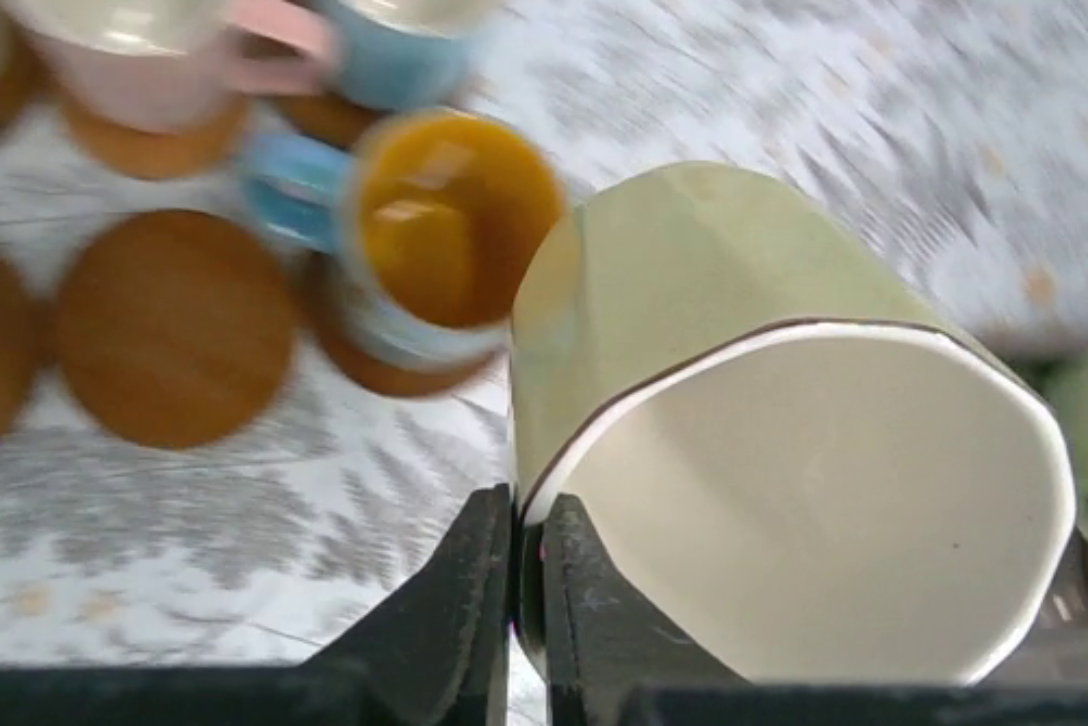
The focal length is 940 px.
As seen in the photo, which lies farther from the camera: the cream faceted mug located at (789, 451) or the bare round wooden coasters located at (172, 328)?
the bare round wooden coasters
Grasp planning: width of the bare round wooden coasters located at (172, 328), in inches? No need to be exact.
~4 inches
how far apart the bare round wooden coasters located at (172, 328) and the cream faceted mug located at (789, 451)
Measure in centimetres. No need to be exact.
~32 centimetres
